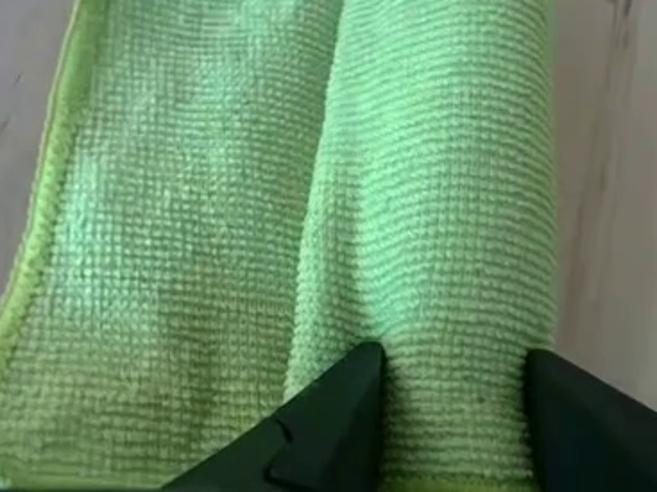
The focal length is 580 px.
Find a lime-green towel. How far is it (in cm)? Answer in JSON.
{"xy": [294, 199], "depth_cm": 12.0}
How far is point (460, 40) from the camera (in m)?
0.114
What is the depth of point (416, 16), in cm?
11.8
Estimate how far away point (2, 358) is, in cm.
10.1
